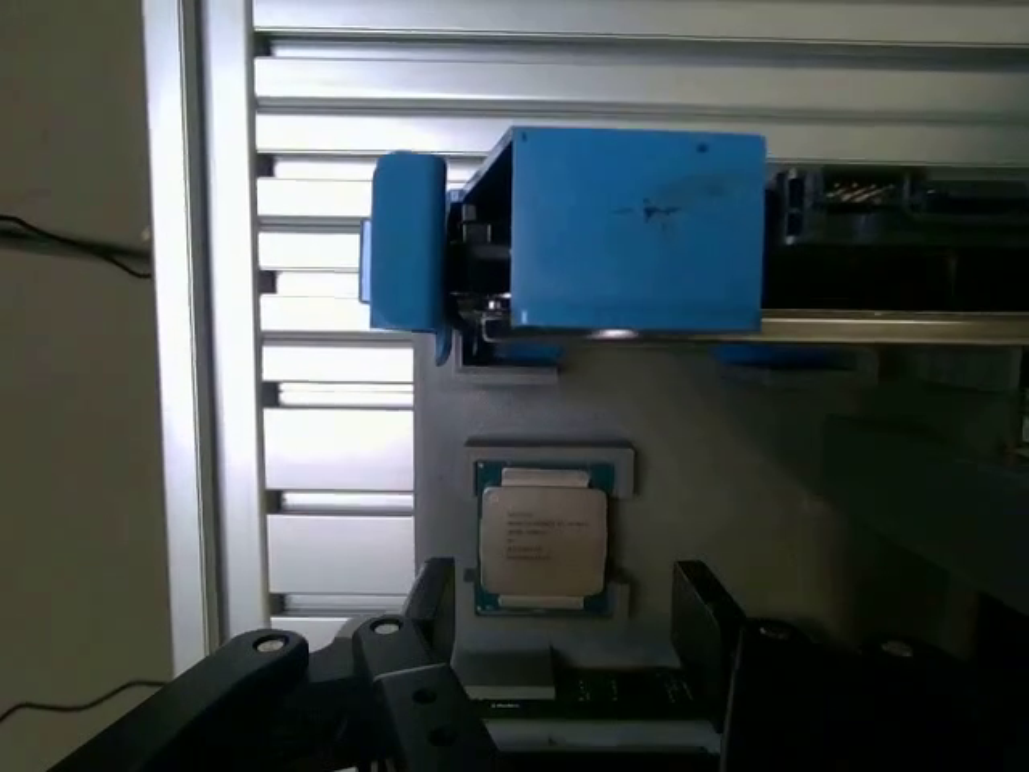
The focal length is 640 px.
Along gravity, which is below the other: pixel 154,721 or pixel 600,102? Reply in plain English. It's pixel 600,102.
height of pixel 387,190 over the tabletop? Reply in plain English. It's 0.163 meters up.
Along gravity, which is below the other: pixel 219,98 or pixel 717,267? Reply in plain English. Pixel 219,98 is lower.
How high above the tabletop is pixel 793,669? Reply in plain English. Its height is 0.133 meters.
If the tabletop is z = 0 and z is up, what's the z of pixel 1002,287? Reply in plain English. Its height is 0.152 meters.
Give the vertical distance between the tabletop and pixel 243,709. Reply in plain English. Its height is 0.141 meters.
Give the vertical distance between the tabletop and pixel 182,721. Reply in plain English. It's 0.149 meters up.
